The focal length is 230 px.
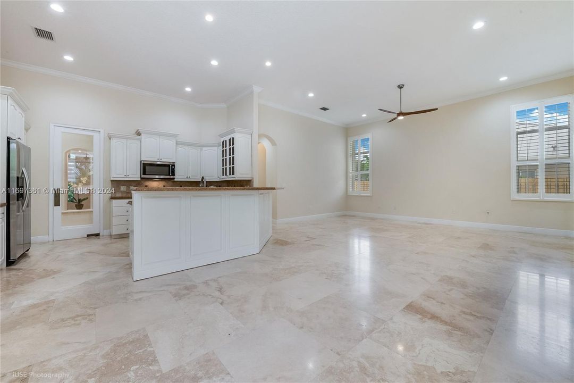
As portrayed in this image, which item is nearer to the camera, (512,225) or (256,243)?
(256,243)

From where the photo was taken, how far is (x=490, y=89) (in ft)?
18.6

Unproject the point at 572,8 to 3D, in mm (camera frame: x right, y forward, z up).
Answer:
(3865, 3080, 2470)

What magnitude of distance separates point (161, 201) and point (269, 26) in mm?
2959

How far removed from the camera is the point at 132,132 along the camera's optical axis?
18.1 ft

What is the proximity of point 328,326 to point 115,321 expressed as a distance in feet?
5.75

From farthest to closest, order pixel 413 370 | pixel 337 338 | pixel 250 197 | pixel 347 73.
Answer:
pixel 347 73 → pixel 250 197 → pixel 337 338 → pixel 413 370

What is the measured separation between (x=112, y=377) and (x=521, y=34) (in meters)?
6.34

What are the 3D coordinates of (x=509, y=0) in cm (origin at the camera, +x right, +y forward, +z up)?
(289, 295, 248)

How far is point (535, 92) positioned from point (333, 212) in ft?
19.7

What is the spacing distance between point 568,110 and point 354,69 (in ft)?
15.4

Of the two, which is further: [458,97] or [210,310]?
[458,97]

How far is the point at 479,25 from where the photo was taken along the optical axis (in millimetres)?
3371

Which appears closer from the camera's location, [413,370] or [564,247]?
[413,370]

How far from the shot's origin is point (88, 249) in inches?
159

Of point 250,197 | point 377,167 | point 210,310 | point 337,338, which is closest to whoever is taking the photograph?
point 337,338

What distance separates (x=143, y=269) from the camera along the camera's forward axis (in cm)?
276

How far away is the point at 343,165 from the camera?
29.2 feet

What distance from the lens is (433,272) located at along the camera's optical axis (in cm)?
294

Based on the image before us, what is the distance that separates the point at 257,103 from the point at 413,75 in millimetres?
3588

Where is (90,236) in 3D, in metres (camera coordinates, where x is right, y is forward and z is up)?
(-4.33, 5.02, -0.99)

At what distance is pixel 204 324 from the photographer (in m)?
1.85

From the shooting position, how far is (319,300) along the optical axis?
88.5 inches
